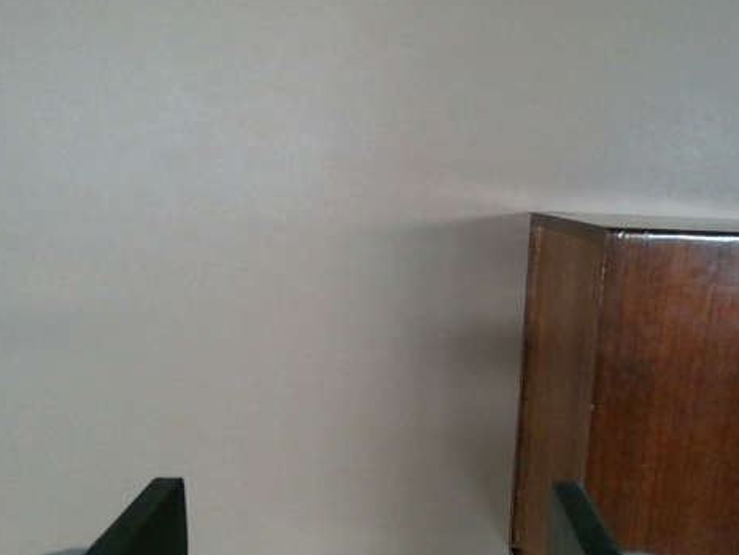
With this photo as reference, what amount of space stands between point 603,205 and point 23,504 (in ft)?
2.123

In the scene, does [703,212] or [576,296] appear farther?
[703,212]

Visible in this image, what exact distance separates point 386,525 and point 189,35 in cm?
50.8

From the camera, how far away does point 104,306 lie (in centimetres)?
60.5

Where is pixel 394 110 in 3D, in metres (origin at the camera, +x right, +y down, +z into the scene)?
(0.024, -0.153, 0.567)

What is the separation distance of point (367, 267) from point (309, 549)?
298mm

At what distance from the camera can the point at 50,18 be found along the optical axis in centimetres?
56.8

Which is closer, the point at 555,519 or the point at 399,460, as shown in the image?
the point at 555,519

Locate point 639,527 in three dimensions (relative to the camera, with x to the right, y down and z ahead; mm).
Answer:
(177, 164, 391)

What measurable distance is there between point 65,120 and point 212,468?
1.181ft

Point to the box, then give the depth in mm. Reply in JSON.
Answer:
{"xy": [733, 417], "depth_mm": 378}

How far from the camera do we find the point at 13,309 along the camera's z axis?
0.609 meters

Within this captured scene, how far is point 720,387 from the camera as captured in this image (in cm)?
37.6

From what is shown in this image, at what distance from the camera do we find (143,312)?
604mm

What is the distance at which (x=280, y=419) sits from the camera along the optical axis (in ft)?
2.014

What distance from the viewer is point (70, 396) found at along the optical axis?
62.0 cm

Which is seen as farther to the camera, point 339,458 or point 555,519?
point 339,458

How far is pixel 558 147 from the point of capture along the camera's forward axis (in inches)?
22.23
